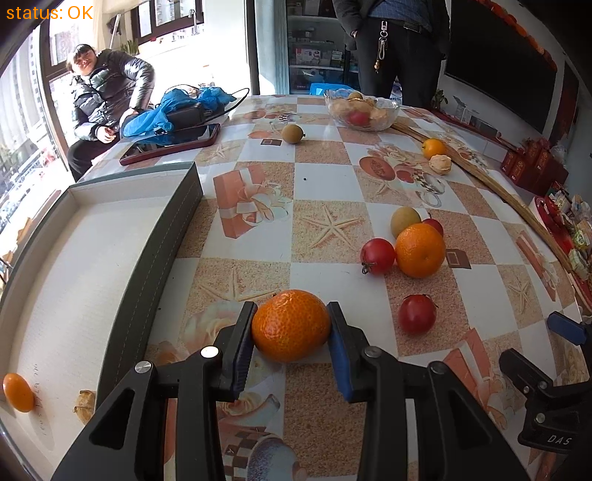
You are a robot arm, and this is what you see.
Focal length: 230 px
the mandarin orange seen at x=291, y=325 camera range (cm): 9
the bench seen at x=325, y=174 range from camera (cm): 22
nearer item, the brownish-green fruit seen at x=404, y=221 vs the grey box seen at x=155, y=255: grey box
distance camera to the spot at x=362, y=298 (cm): 13
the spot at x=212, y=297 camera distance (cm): 13
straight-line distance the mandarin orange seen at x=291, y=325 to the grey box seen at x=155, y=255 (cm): 9
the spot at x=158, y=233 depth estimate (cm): 12
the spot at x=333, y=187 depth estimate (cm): 20
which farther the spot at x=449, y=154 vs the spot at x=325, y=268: spot at x=449, y=154
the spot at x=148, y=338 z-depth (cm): 11
